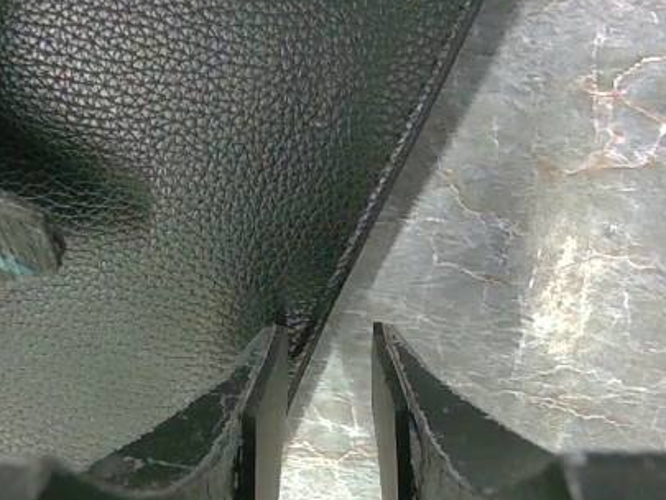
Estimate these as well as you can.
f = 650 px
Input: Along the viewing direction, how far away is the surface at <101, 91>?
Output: 6 inches
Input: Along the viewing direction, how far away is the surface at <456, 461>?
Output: 3 inches
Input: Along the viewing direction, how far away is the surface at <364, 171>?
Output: 6 inches
